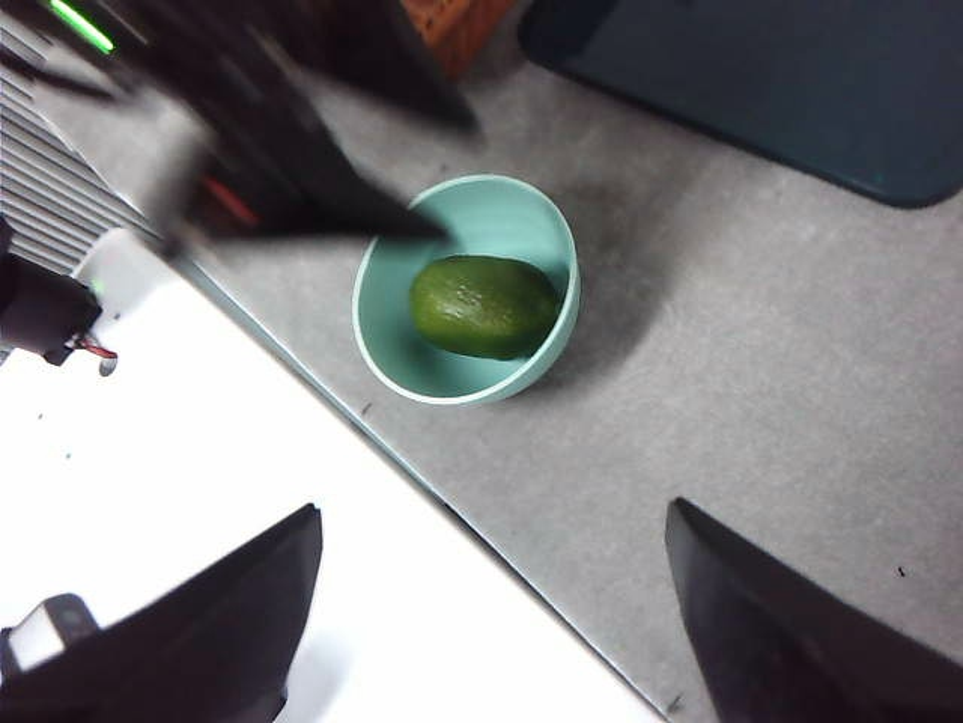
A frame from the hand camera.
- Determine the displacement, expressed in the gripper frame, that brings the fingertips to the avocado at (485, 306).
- Left: 0.4 centimetres, down: 2.3 centimetres, forward: 21.3 centimetres
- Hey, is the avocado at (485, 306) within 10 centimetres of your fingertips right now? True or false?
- False
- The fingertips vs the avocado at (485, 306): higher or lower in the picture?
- Lower
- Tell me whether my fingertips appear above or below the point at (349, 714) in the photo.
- Above
